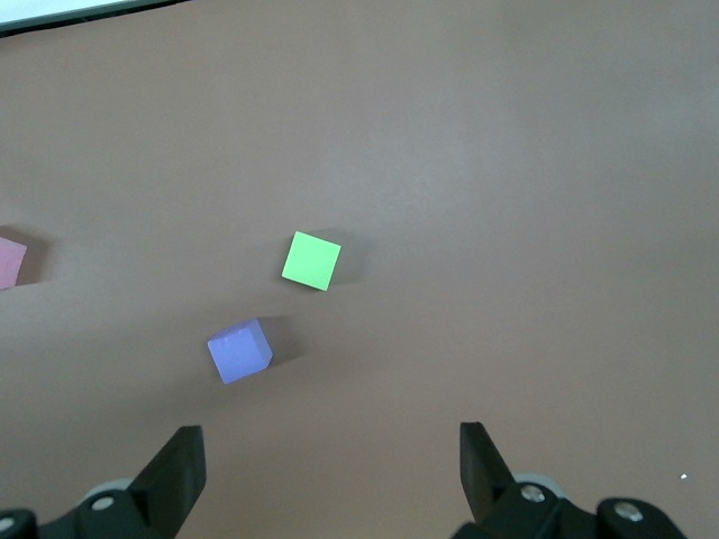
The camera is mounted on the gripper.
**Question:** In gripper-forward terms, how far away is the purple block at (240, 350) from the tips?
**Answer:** 38.2 cm

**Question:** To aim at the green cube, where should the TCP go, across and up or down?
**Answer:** left by 5.1 cm / up by 2.5 cm

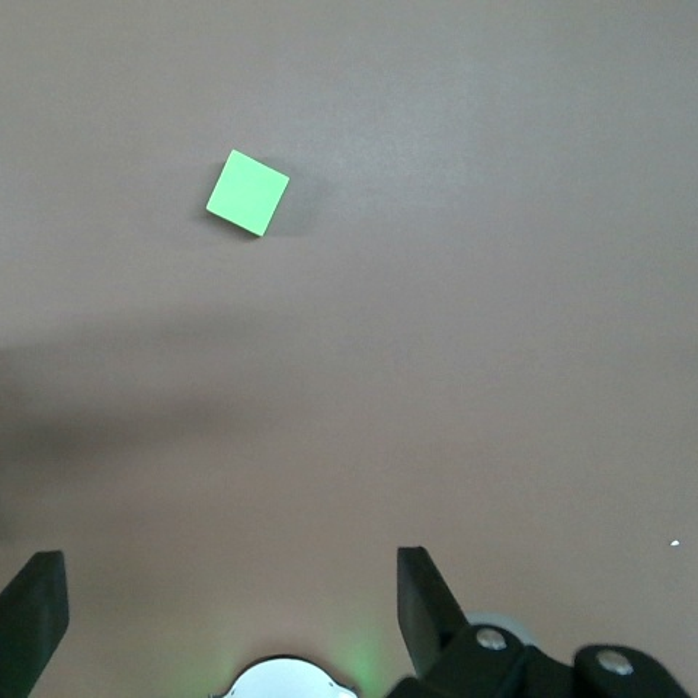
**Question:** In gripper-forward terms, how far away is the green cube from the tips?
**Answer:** 39.1 cm

